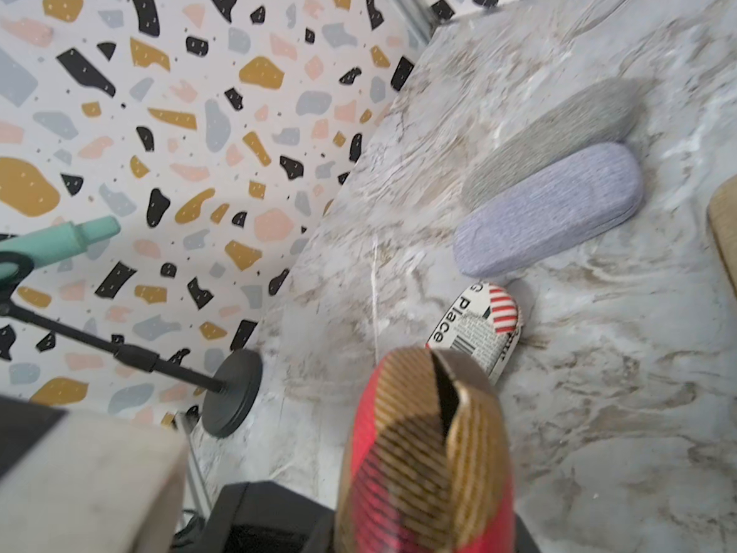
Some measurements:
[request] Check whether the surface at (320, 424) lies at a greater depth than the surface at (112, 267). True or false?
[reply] False
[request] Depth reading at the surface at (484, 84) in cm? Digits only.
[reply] 52.1
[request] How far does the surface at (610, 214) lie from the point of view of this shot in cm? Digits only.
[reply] 29.0
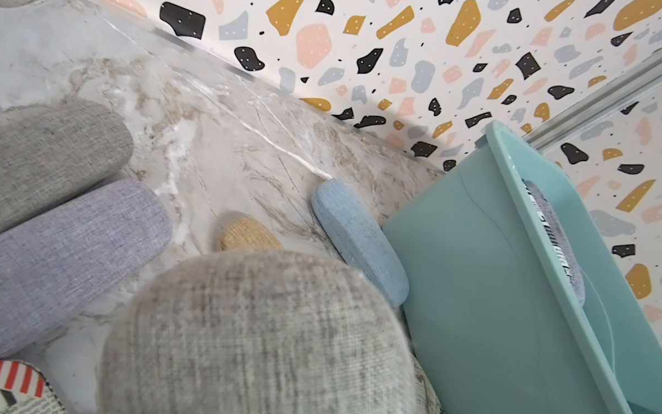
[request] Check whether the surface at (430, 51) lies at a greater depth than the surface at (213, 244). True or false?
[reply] True
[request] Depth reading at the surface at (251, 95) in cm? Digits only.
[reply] 47.9
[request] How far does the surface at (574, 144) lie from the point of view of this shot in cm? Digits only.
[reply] 79.5
